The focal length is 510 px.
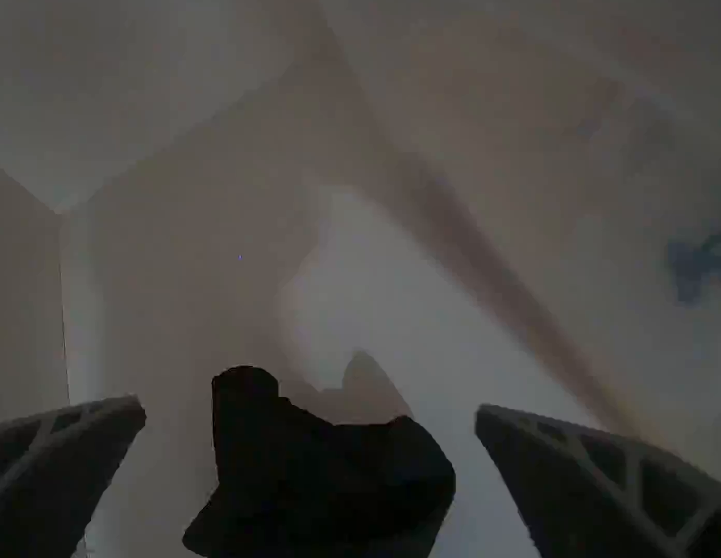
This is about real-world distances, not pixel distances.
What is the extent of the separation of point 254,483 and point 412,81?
29.4 cm

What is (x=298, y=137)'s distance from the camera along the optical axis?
1.290ft

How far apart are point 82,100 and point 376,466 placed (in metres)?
0.37

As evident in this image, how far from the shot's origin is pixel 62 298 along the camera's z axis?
400mm

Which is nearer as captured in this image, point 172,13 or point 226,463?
point 226,463

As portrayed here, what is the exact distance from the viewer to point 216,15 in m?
0.38

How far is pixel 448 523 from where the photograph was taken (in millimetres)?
227

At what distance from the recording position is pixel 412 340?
277mm

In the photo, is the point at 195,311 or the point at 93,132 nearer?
the point at 195,311

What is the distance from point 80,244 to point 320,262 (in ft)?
0.82

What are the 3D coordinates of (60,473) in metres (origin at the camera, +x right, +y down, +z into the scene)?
(-0.049, 0.032, 0.075)

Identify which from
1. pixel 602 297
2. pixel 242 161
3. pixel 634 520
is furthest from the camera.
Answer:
pixel 242 161

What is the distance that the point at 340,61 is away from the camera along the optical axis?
426mm

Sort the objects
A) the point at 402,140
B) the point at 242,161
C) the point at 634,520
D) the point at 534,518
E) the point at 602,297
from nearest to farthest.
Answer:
the point at 634,520
the point at 534,518
the point at 602,297
the point at 402,140
the point at 242,161

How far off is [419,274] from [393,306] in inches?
0.95

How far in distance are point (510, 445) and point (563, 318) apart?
174 mm

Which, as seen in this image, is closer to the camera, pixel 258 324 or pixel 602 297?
pixel 602 297

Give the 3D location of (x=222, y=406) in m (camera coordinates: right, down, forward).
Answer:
(-0.065, 0.062, 0.236)

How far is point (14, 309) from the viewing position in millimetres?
335

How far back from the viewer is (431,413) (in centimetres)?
25.5

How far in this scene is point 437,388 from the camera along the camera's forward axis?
0.851ft

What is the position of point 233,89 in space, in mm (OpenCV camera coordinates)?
(-111, -171, 436)

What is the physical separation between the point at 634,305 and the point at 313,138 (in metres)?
0.25
